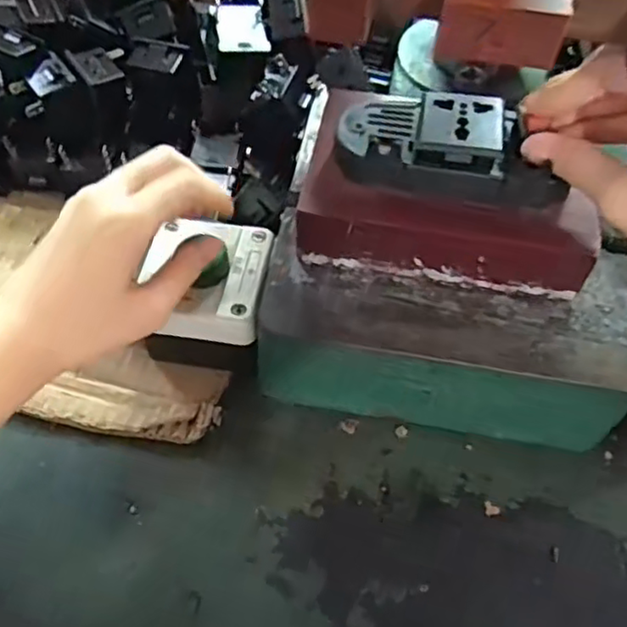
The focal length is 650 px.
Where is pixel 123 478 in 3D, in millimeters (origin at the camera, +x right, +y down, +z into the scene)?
(-101, 88, 334)

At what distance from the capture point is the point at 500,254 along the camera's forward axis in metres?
0.33

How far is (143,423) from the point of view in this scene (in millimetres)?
351

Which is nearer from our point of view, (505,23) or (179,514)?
(505,23)

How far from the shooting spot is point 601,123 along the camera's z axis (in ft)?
1.03

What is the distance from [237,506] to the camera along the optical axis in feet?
1.09

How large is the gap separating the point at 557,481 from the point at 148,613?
0.22 metres

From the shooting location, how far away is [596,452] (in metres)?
0.36

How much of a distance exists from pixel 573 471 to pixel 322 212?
194 millimetres

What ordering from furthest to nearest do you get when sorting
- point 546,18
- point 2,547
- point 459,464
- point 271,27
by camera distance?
1. point 271,27
2. point 459,464
3. point 2,547
4. point 546,18

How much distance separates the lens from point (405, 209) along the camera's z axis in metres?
0.32

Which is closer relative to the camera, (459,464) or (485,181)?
(485,181)

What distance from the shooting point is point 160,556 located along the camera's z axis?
31.2 cm

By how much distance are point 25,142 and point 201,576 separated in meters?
0.29

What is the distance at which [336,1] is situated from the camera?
0.24 m

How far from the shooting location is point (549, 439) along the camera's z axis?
35.5 centimetres

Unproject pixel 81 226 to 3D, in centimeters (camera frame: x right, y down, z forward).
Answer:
(-9.9, -3.7, 27.5)

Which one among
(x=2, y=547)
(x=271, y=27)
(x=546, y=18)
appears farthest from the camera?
(x=271, y=27)

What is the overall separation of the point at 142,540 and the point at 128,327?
4.35 inches

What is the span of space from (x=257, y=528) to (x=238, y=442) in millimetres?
49

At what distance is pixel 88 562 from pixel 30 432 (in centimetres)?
8.4

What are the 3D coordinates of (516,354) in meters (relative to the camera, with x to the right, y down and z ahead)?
(0.098, 0.020, 0.320)

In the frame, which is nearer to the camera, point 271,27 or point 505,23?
point 505,23
